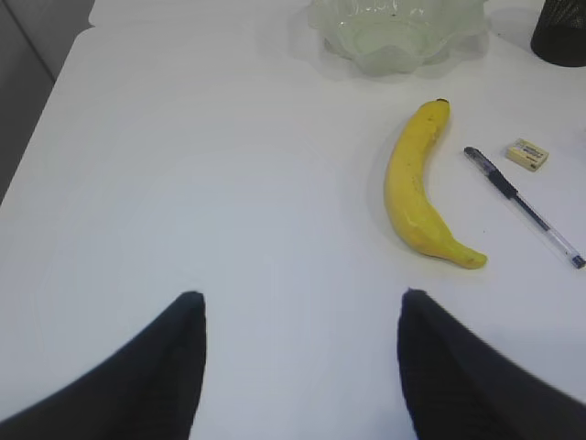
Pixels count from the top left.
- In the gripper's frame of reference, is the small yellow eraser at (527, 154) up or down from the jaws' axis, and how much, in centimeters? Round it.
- down by 4 centimetres
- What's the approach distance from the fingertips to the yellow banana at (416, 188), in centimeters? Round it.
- 27 centimetres
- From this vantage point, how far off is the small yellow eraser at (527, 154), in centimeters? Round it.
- 44 centimetres
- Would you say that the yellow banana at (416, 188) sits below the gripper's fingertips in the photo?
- no
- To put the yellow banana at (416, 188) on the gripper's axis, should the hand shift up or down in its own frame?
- down
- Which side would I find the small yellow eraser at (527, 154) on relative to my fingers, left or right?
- right
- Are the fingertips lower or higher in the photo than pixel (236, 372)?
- higher
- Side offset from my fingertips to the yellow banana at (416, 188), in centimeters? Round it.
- right by 10 centimetres
